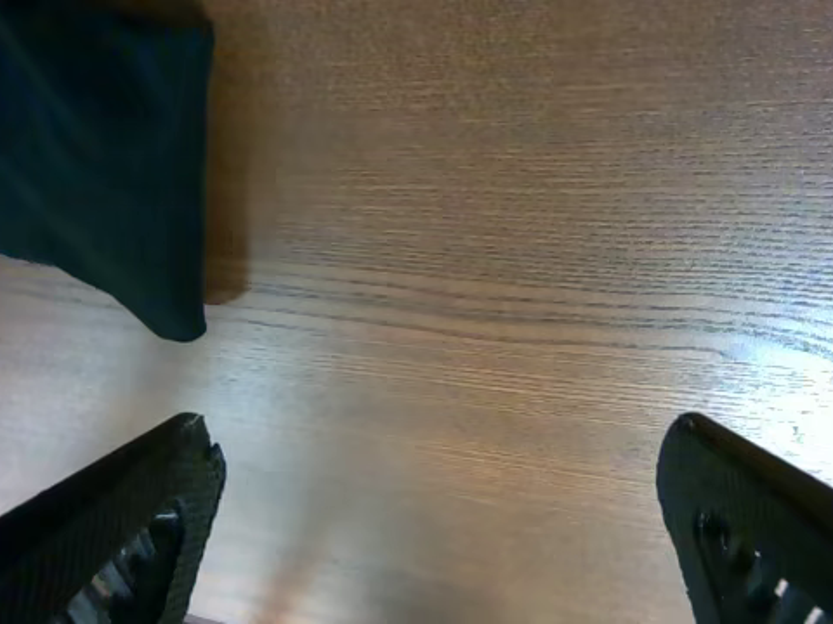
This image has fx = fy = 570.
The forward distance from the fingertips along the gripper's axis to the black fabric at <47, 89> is 6.9 inches.
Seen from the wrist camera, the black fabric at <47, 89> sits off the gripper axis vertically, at 2.3 inches up.
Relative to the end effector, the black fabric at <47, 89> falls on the left.
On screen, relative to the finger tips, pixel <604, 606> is lower.
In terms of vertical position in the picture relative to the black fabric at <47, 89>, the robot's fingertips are further down.
